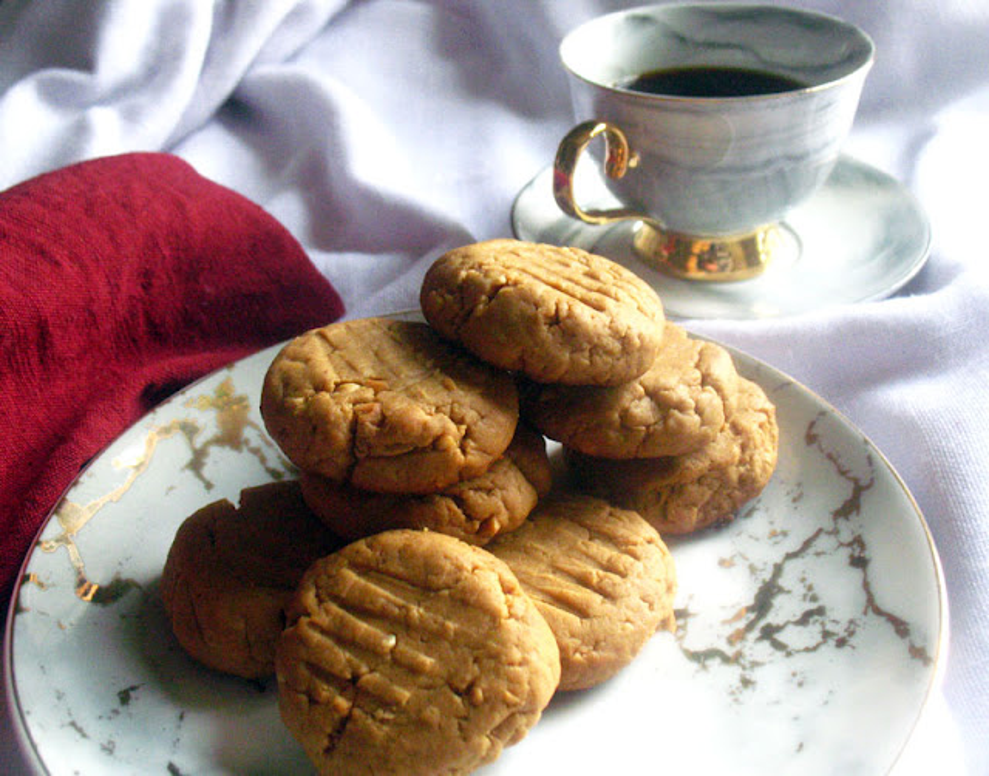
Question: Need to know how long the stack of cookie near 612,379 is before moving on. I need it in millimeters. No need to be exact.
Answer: about 99 millimeters

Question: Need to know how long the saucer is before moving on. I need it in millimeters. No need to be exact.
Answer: about 139 millimeters

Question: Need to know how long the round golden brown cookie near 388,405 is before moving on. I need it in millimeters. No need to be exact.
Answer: about 62 millimeters

